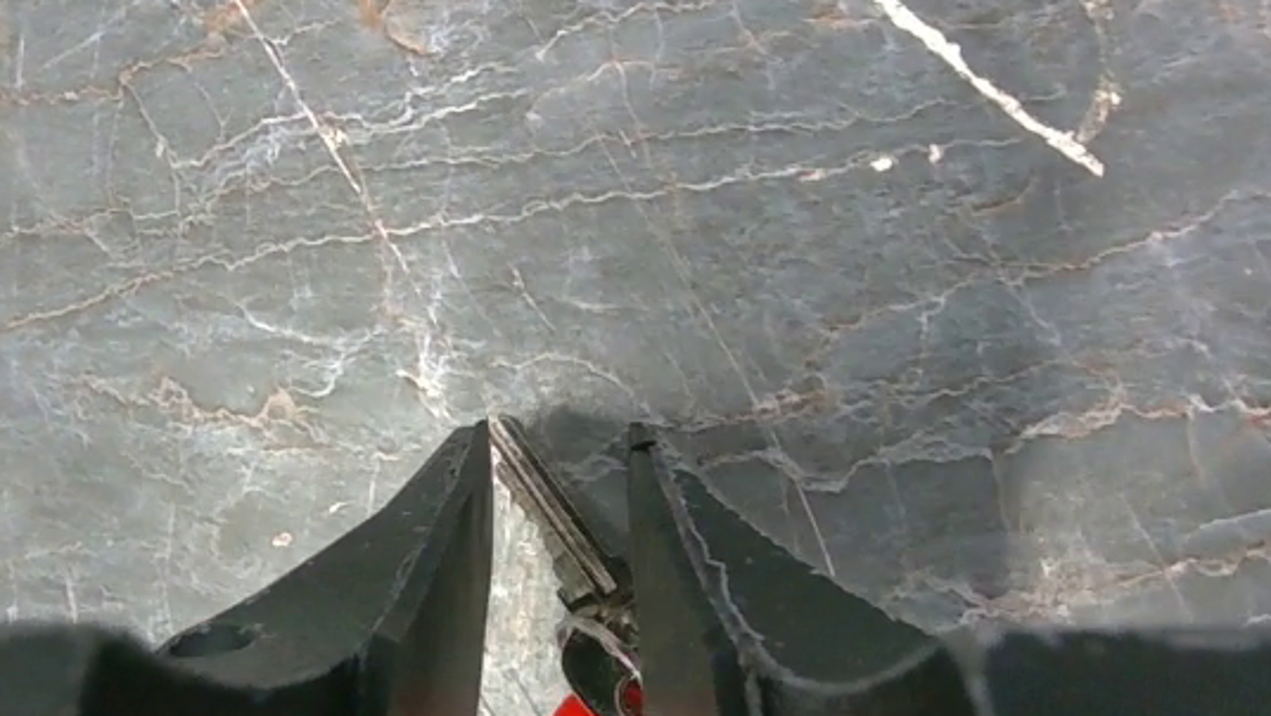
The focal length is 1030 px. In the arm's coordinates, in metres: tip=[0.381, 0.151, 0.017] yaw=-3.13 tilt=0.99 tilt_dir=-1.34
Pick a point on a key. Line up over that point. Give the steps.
Key: pixel (591, 572)
Going straight down, the gripper lands at: (577, 445)
Error right in the image ≈ 0.003 m
Error up in the image ≈ -0.019 m
Image right, in the arm's axes = (cos(yaw), sin(yaw)) = (cos(-3.13), sin(-3.13)) = (-1.000, -0.012)
Image up, in the arm's axes = (-sin(yaw), cos(yaw)) = (0.012, -1.000)
Move = error right · image right + error up · image up = 0.003 · (-1.000, -0.012) + (-0.019) · (0.012, -1.000) = (-0.003, 0.019) m
New position = tip + move = (0.381, 0.151) + (-0.003, 0.019) = (0.378, 0.170) m
Length of the move = √((-0.003)² + 0.019²) = 0.019 m
Already lined up (within 0.02 m)? 0.019 < 0.02, so yes
